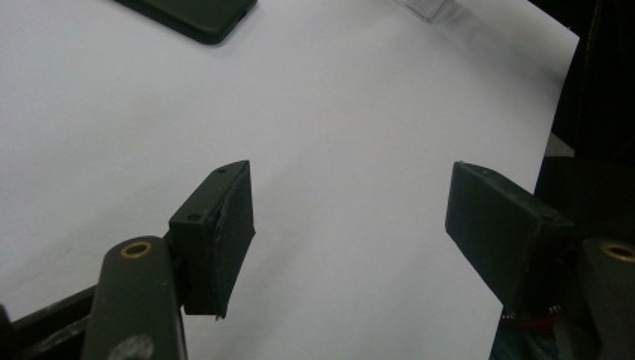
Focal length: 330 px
Input: Which is nearer to the camera, would you say: the spot at pixel (220, 150) or the spot at pixel (370, 38)?
[A] the spot at pixel (370, 38) [B] the spot at pixel (220, 150)
Output: B
Input: In the actual world, the spot at pixel (220, 150) is how far from the spot at pixel (328, 308)?
[A] 5.0 centimeters [B] 10.1 centimeters [C] 1.2 centimeters [D] 2.5 centimeters
Output: B
Input: Which of these is closer to the viewer: the spot at pixel (454, 321) or the spot at pixel (300, 336)?
[A] the spot at pixel (300, 336) [B] the spot at pixel (454, 321)
Output: A
Input: Quick one: depth of the spot at pixel (328, 308)?
[A] 15.7 centimeters [B] 6.1 centimeters [C] 9.8 centimeters
Output: A
Input: how about the spot at pixel (235, 132), is it farther than 40 centimeters from the camera
[A] No [B] Yes
Output: A
Input: In this picture, how far from the camera is the spot at pixel (569, 60)?
[A] 20.7 centimeters [B] 39.8 centimeters [C] 76.5 centimeters [D] 147.0 centimeters
Output: B
Input: How far apart are the spot at pixel (370, 38) and the spot at pixel (454, 321) in real space, point to point?
[A] 23.1 centimeters [B] 50.3 centimeters
Output: A
